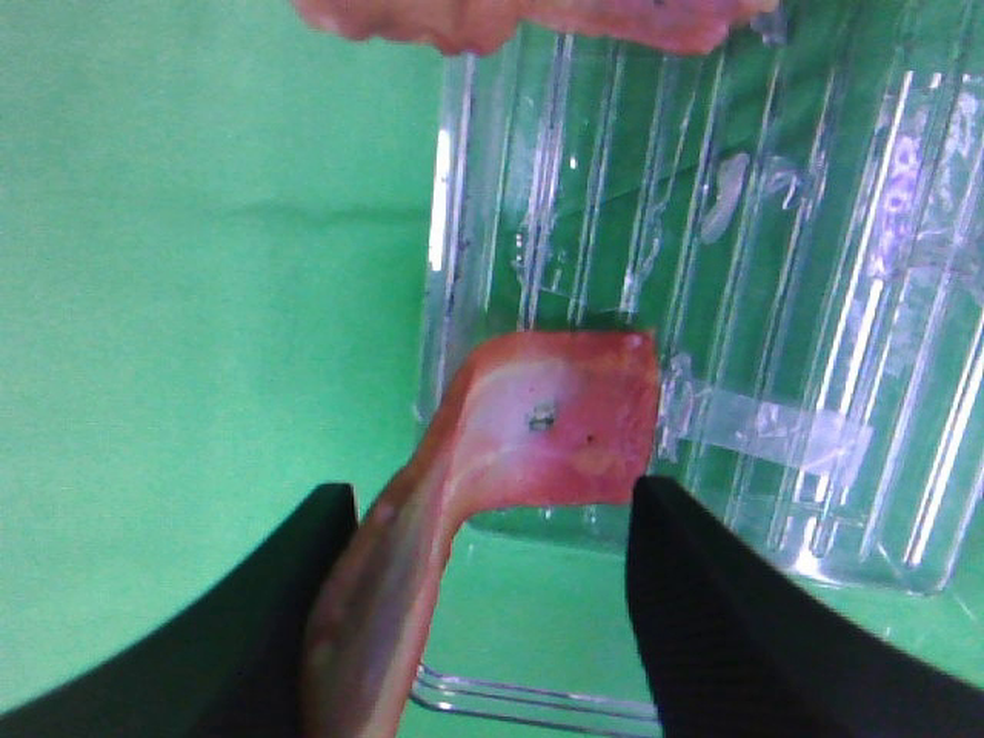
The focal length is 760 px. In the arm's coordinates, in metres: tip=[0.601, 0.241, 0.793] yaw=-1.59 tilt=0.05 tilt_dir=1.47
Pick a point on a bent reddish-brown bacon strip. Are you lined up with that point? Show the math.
Bent reddish-brown bacon strip: at (538, 432)
Where the gripper would land: (497, 400)
Gap right in the image ≈ 0.009 m
Gap up in the image ≈ -0.011 m
Image right, in the arm's axes = (cos(yaw), sin(yaw)) = (cos(-1.59), sin(-1.59)) = (-0.019, -1.000)
Image up, in the arm's axes = (-sin(yaw), cos(yaw)) = (1.000, -0.019)
Move = gap right × image right + gap up × image up = 0.009 × (-0.019, -1.000) + (-0.011) × (1.000, -0.019) = (-0.011, -0.009) m
Target = tip + move = (0.601, 0.241) + (-0.011, -0.009) = (0.590, 0.232) m
Distance to move = √((-0.011)² + (-0.009)²) = 0.014 m
Lined up (within 0.02 m)? 0.014 < 0.02, so yes
